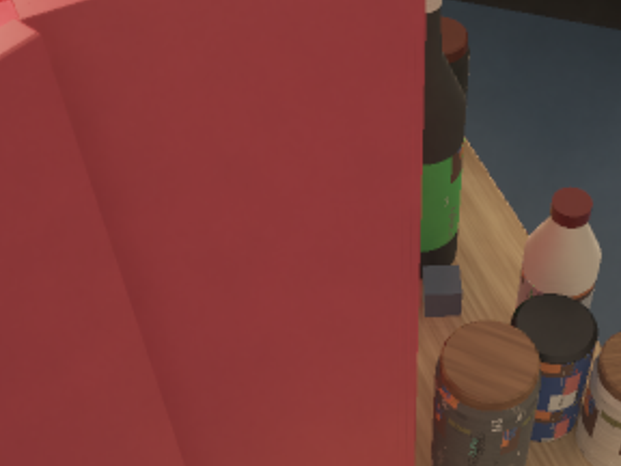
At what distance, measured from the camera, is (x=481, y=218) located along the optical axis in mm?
997

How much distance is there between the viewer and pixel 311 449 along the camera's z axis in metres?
0.66

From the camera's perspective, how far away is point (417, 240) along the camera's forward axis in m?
0.55

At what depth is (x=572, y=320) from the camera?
761 mm

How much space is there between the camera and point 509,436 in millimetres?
720

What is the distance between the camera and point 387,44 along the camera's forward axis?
0.44 meters

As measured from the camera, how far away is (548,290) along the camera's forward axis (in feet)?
2.58

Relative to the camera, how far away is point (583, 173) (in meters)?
1.86

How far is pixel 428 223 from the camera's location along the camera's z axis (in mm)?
894
